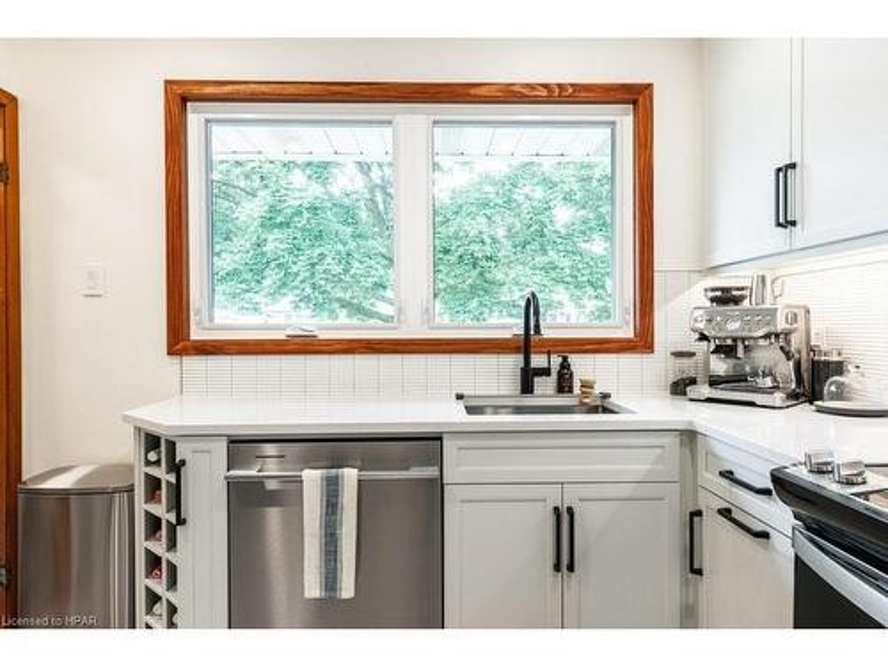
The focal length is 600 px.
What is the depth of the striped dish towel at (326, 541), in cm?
171.7
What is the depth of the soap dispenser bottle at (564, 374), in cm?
232.4
